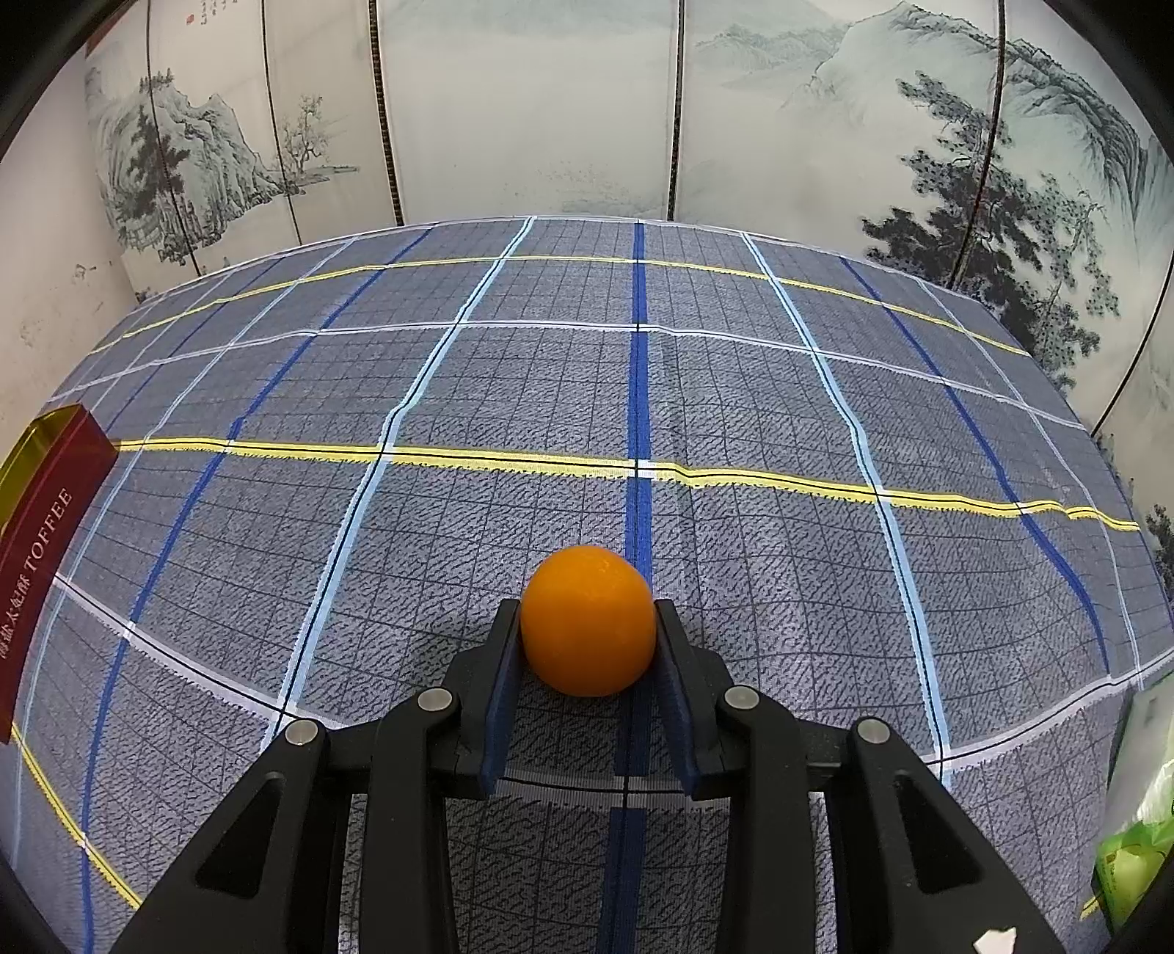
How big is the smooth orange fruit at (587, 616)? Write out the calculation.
Actual size ≈ 3.6 cm
Edges: (587, 546), (587, 696)
Size in the image = 696 − 546 = 150 px
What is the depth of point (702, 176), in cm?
56.4
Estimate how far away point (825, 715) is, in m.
0.104
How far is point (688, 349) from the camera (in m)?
0.219
